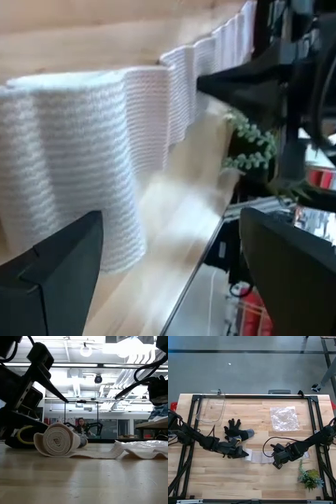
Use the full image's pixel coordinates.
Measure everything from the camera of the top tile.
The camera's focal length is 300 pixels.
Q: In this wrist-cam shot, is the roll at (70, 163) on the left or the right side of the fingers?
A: Easy: left.
